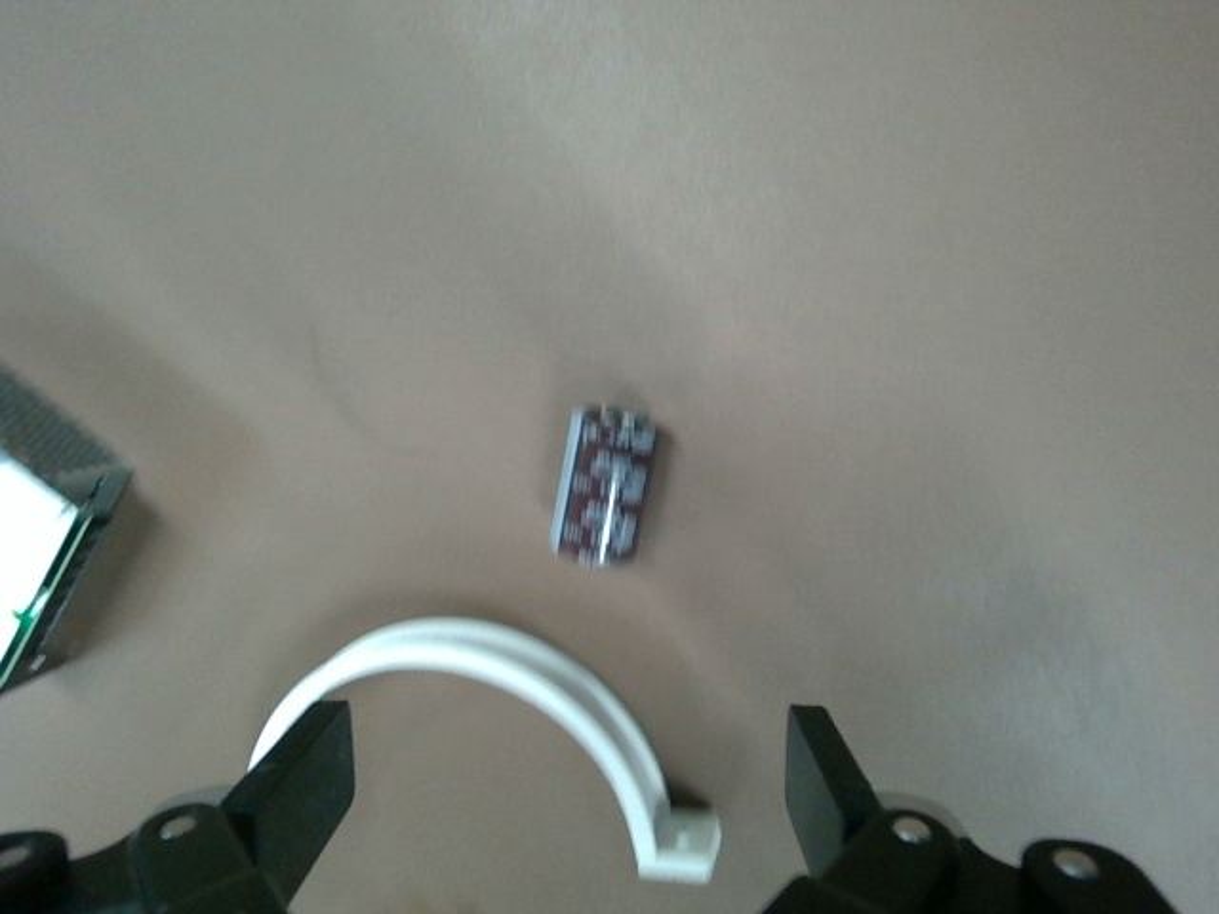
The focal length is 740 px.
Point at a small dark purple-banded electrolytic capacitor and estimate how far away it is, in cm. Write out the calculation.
Location: (610, 484)
Edge pixels: (587, 565), (618, 410)
Span in the image = sqrt((618 - 587)^2 + (565 - 410)^2) = 158 px
Real span: about 5.1 cm
Distance = focal length * real span / span in the image = 740 * 5.1 / 158 = 23.9 cm
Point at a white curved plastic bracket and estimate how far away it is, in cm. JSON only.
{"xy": [515, 678], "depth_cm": 25.4}
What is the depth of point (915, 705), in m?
0.253
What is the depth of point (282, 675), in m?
0.294
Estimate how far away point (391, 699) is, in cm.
28.8
